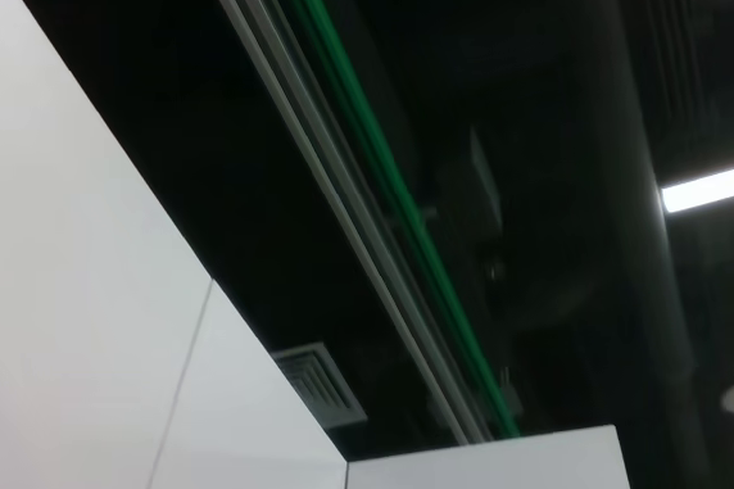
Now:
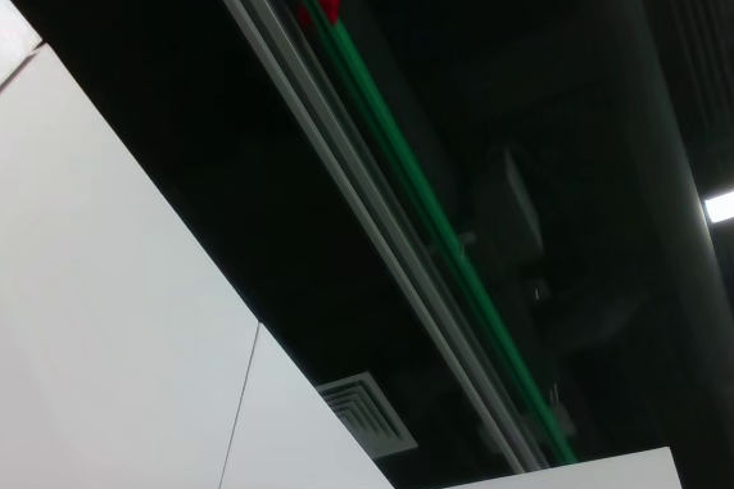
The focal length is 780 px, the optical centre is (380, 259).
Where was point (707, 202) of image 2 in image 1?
[664, 190]
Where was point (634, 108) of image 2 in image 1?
[601, 93]
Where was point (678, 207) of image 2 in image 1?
[635, 192]
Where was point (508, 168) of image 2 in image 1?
[473, 146]
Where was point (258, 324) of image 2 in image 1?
[211, 280]
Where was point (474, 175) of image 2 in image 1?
[438, 150]
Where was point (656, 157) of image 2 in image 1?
[619, 143]
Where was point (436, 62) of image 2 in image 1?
[408, 32]
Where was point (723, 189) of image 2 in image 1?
[680, 179]
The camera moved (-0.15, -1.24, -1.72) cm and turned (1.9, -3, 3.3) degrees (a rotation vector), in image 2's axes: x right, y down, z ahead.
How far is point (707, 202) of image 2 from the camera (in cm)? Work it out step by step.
In image 1: (664, 190)
Lens distortion: small
With the camera's turn undone = (664, 190) rotated by (-1.9, 3, -3.3) degrees = (706, 197)
Parallax in y = 197 − 202 = -5 px, too small to triangulate
Depth by eye ≈ 310.6 cm
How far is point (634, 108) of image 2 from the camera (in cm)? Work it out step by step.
In image 1: (601, 93)
Lens distortion: small
With the camera's turn undone = (601, 93) rotated by (-1.9, 3, -3.3) degrees = (635, 104)
Parallax in y = 104 − 108 = -4 px, too small to triangulate
Depth by eye ≈ 283.0 cm
